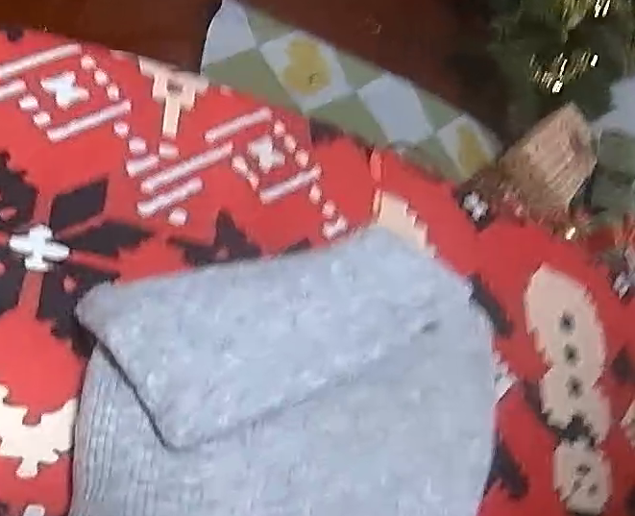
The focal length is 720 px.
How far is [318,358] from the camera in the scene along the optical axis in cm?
20.1

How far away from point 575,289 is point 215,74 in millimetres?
738

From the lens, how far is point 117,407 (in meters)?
0.182

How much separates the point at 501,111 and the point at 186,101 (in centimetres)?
118.6

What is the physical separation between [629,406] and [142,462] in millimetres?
297

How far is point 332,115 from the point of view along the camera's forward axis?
110.4 centimetres

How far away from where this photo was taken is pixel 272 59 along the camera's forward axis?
3.545ft

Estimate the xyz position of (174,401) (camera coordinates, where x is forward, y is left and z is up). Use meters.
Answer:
(0.179, 0.037, -0.037)

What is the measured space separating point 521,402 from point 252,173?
154 mm

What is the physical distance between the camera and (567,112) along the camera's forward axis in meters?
1.180

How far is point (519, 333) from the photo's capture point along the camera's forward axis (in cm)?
33.1

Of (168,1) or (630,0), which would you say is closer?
(168,1)

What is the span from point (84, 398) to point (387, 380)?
0.090 meters

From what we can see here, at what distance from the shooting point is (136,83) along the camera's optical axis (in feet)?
0.861

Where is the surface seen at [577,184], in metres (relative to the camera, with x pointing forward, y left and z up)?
(1.085, -0.412, 0.134)

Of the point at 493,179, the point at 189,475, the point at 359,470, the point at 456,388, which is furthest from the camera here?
the point at 493,179

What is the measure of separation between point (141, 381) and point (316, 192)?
133 millimetres

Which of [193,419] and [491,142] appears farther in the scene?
[491,142]

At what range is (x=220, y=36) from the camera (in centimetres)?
104.0

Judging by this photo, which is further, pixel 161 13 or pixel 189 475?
pixel 161 13

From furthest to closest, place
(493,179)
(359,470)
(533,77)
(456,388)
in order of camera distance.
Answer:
(533,77) → (493,179) → (456,388) → (359,470)

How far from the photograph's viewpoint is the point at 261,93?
1.038 meters

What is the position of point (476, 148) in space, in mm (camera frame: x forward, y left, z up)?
(1298, -294, 211)
